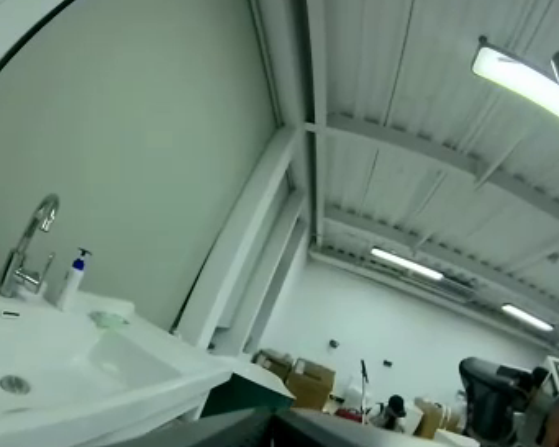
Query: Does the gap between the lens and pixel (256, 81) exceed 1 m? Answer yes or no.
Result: Yes
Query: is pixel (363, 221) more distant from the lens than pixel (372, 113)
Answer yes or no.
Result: Yes
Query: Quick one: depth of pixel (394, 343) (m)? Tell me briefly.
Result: Pixel (394, 343) sits about 3.60 m away.
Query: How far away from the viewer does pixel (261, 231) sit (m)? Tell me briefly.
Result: 2.57 m.
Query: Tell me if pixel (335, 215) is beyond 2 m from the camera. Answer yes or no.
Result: Yes
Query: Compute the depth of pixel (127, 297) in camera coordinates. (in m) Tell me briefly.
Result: Roughly 1.06 m.
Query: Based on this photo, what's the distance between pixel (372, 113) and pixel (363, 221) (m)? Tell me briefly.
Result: It's about 1.71 m.
